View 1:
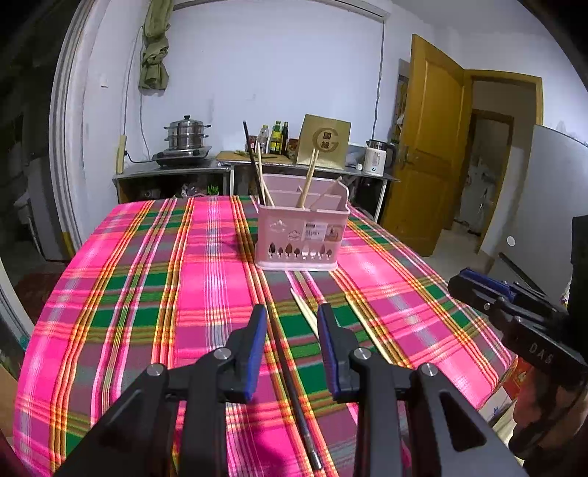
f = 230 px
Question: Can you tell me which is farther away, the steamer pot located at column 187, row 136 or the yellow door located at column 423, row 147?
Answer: yellow door

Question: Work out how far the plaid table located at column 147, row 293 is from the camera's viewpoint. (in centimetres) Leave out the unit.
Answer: 28.2

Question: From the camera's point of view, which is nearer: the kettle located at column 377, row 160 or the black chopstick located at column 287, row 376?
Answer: black chopstick

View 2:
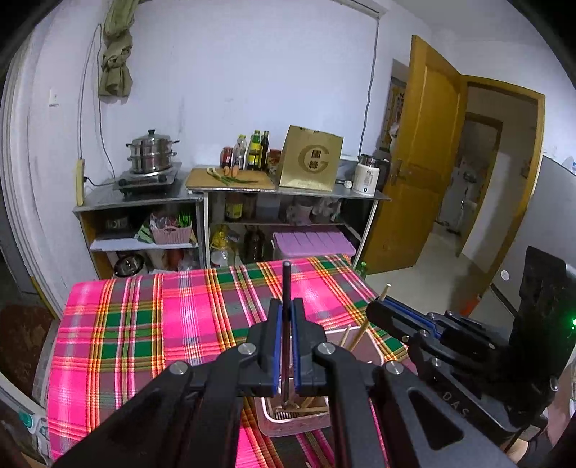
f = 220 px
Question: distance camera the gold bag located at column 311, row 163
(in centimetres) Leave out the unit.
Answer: 105.0

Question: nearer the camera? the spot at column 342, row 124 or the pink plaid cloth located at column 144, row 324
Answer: pink plaid cloth located at column 144, row 324

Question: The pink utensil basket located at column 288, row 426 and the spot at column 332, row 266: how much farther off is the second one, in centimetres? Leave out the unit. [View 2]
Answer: 41.2

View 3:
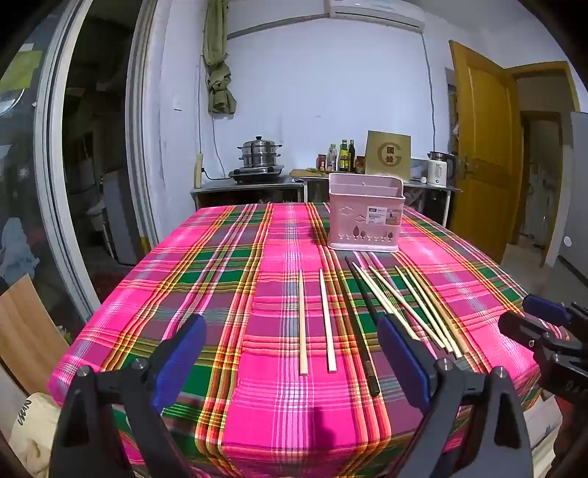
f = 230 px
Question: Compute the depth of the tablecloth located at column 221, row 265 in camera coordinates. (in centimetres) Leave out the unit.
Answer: 38.7

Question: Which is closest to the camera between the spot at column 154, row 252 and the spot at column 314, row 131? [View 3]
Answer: spot at column 154, row 252

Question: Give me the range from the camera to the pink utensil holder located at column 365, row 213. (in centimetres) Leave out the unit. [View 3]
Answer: 39.9

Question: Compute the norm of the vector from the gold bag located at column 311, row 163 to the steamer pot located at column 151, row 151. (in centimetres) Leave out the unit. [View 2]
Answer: 82.2

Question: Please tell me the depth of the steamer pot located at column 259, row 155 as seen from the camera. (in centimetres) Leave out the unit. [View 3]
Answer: 139.7

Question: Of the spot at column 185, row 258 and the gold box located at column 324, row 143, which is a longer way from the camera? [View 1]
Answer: gold box located at column 324, row 143

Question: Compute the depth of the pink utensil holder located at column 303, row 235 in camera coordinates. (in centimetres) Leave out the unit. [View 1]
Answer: 35.7

